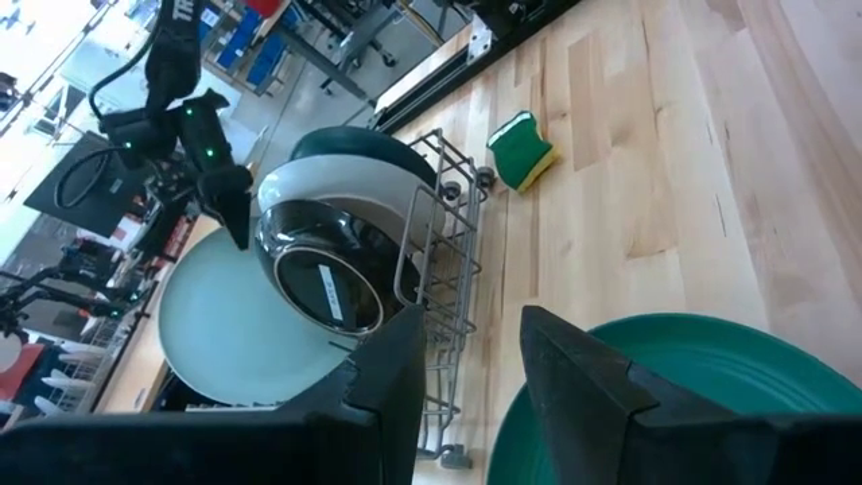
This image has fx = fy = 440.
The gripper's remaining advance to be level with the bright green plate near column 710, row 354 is 15 cm.
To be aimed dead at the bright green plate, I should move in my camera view down.
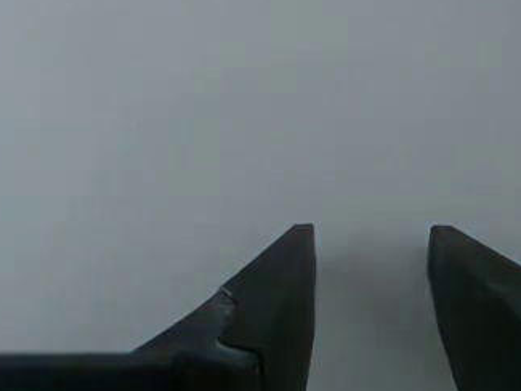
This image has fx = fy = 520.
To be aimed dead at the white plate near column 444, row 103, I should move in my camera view up.
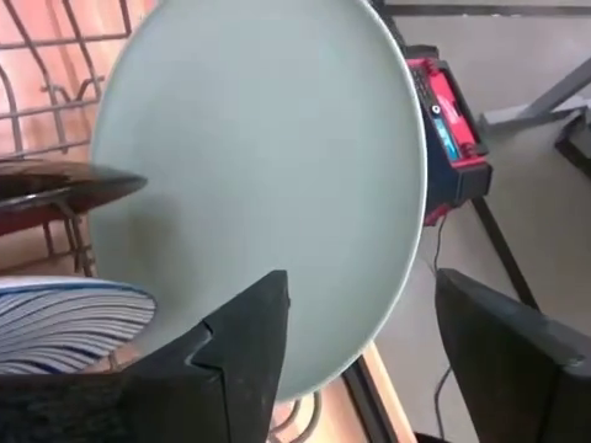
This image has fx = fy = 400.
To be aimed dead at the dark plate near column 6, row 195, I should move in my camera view up.
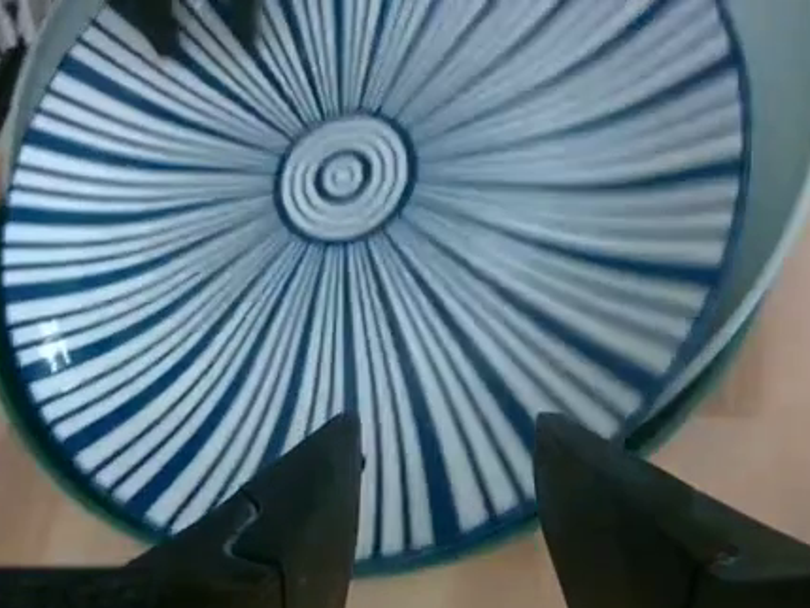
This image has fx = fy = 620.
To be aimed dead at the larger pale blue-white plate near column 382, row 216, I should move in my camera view up.
